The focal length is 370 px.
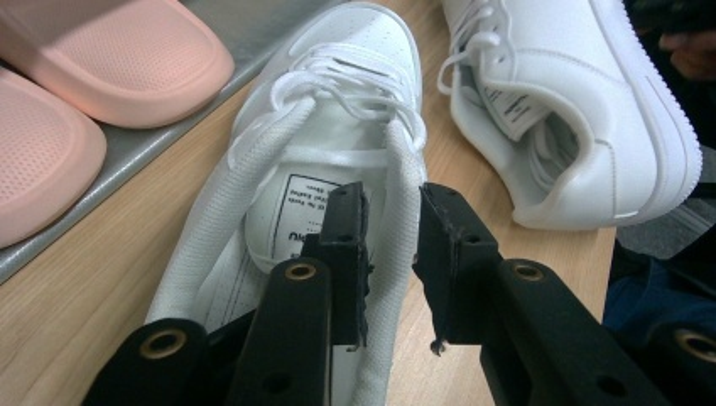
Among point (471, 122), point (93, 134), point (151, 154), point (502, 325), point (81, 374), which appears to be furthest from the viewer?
point (471, 122)

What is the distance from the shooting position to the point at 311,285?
0.067 m

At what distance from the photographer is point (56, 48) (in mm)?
189

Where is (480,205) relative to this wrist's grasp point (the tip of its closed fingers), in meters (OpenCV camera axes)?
(0.076, 0.000, 0.145)

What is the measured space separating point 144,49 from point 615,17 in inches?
10.82

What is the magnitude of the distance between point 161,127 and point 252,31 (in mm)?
110

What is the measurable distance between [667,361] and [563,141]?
222mm

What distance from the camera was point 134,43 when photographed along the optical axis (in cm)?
20.0

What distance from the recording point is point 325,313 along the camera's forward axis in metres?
0.060

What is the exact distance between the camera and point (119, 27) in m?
0.202

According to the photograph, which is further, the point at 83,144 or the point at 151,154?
the point at 151,154

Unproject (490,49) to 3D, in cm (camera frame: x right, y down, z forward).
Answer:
(8.2, -9.5, 22.6)

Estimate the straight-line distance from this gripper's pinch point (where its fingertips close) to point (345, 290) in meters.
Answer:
0.039

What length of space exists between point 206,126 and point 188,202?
54 millimetres

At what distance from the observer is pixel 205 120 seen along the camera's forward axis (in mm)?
230

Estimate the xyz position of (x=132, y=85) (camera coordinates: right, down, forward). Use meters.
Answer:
(-0.118, -0.061, 0.190)

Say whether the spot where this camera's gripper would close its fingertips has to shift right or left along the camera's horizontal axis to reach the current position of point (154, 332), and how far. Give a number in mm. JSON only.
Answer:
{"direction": "left", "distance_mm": 43}

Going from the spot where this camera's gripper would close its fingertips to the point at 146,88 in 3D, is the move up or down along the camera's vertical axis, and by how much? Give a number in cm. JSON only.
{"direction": "up", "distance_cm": 6.2}

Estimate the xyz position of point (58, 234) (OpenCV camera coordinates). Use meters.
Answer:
(-0.146, 0.015, 0.177)

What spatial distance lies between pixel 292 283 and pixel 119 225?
165 mm

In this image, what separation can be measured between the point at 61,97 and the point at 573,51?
285mm

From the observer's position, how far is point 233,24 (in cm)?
27.0

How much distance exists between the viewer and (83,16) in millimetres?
200

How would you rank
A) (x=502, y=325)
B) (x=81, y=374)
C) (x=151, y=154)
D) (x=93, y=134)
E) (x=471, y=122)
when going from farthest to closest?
(x=471, y=122) > (x=151, y=154) > (x=93, y=134) > (x=81, y=374) > (x=502, y=325)

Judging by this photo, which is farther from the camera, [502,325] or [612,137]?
[612,137]

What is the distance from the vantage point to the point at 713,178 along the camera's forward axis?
1290 mm
